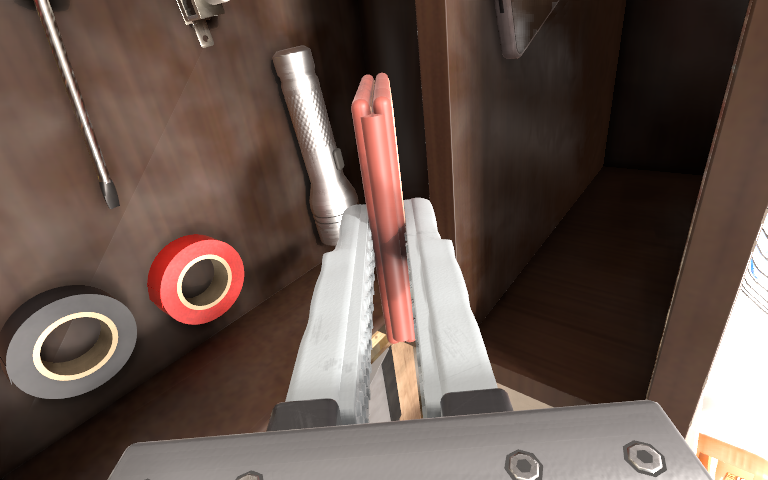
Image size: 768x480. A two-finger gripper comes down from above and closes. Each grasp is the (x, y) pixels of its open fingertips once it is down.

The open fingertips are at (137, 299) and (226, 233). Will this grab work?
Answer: Yes

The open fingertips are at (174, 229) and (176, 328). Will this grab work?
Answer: No

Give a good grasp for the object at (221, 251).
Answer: [[127, 283], [247, 259]]

